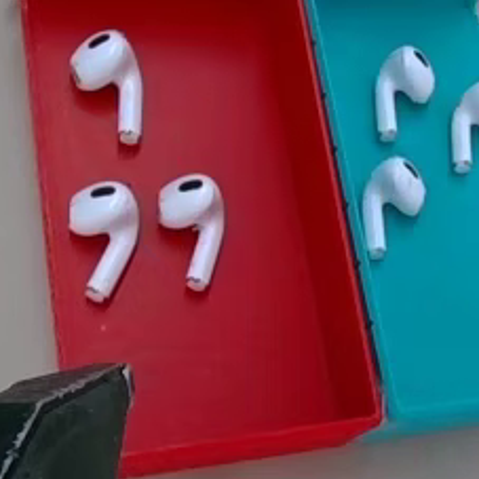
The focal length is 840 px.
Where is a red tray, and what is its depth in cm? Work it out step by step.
Location: (254, 368)
Endpoints: (40, 196), (330, 148)
Span in the image = √((330 - 40)² + (196 - 148)²) = 294 px
Actual span ≈ 7.7 cm
Distance from the camera = focal length · actual span / span in the image = 840 · 7.7 / 294 = 22.0 cm
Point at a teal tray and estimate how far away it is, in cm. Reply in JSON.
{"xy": [465, 330], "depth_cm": 23.7}
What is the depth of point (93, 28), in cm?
23.5
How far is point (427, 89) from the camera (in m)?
0.256
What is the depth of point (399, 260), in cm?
24.0
